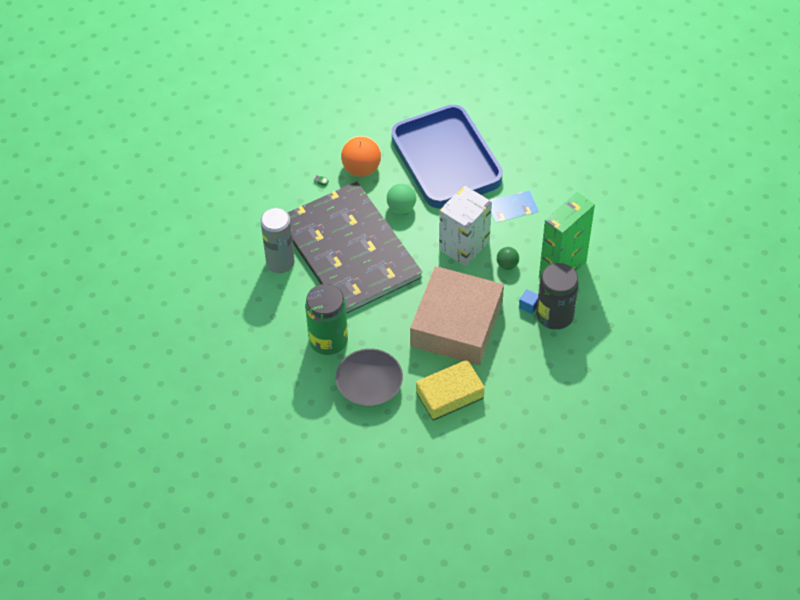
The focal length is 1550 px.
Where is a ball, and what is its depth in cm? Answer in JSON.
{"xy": [401, 198], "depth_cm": 288.9}
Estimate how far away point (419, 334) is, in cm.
271.9
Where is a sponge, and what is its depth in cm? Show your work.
Location: (450, 390)
Opposite edges: (422, 402), (478, 377)
Size in pixels = √((478 - 422)² + (402 - 377)²) = 61 px
Real size ≈ 10.7 cm
Distance = focal length · real size / size in pixels = 1550 · 10.7 / 61 = 271.9 cm
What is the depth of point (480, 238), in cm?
284.5
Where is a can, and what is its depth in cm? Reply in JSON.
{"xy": [277, 240], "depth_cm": 276.9}
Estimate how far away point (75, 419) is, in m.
2.683
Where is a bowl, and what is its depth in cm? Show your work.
Location: (369, 377)
Opposite edges: (336, 377), (402, 377)
Size in pixels = 402 - 336 = 66 px
Real size ≈ 11.5 cm
Distance = focal length · real size / size in pixels = 1550 · 11.5 / 66 = 270.1 cm
